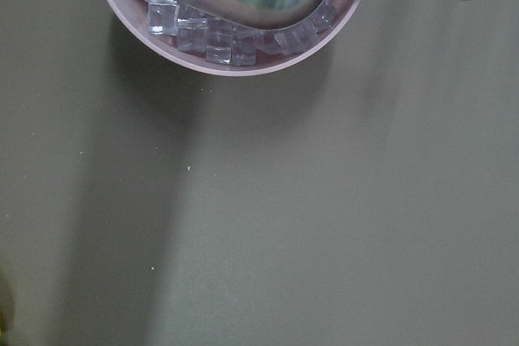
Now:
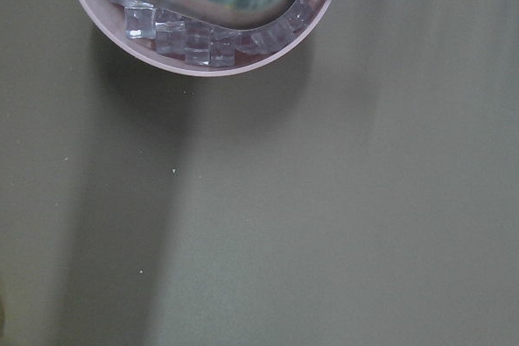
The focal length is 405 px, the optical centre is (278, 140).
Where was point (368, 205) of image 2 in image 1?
[382, 209]
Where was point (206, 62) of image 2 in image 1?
[228, 61]
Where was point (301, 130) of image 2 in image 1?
[318, 132]
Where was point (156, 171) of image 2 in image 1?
[170, 168]
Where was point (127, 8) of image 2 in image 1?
[150, 4]
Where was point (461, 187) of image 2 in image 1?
[476, 195]
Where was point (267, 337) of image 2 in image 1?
[276, 338]
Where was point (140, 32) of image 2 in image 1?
[162, 29]
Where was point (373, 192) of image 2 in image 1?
[387, 196]
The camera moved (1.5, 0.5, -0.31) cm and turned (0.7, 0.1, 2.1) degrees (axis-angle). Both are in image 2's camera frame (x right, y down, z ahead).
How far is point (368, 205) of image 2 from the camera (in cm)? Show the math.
Match in image 1: (382, 209)
Lens distortion: small
With the camera's turn undone = (382, 209) rotated by (-0.7, -0.1, -2.1) degrees = (384, 210)
Shift in x = 384 - 368 = 16 px
Pixels from centre = 384 - 278 = 106 px
Depth = (focal length × move right - pixels from centre × move ahead) / shift = (405 × 1.5 - 106 × (-0.31)) / 16 = (607.5 - (-32.86)) / 16 = 640.36 / 16 = 40.0 cm
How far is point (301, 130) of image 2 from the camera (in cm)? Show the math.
Match in image 1: (318, 132)
Lens distortion: small
With the camera's turn undone = (318, 132) rotated by (-0.7, -0.1, -2.1) degrees = (317, 136)
Shift in x = 317 - 301 = 16 px
Pixels from centre = 317 - 278 = 39 px
Depth = (focal length × move right - pixels from centre × move ahead) / shift = (405 × 1.5 - 39 × (-0.31)) / 16 = (607.5 - (-12.09)) / 16 = 619.59 / 16 = 38.7 cm
